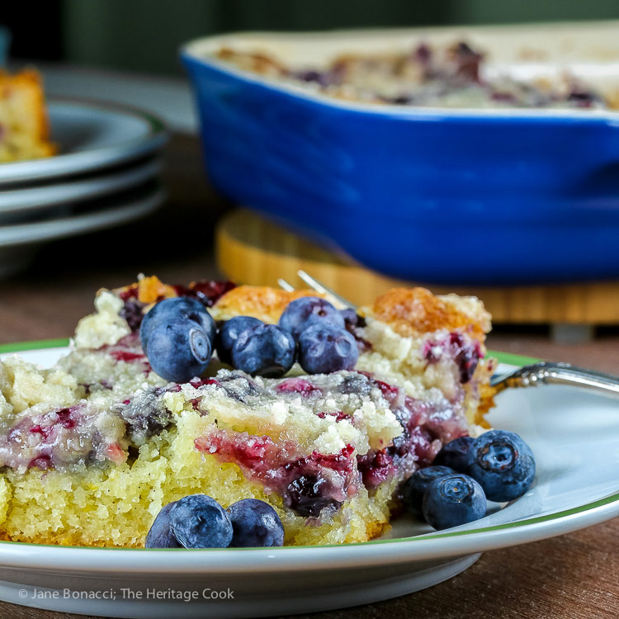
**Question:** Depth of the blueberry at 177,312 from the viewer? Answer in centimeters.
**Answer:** The depth is 35.1 cm.

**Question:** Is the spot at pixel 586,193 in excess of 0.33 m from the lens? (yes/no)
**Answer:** yes

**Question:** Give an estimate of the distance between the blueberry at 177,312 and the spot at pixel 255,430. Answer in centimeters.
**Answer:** Best guess: 4.2 cm.

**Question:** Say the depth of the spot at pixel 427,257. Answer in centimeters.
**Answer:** I'd say 51.6 cm.

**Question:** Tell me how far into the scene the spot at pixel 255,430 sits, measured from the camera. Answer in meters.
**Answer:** 0.322 m from the camera.

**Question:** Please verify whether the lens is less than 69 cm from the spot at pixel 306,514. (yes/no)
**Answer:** yes

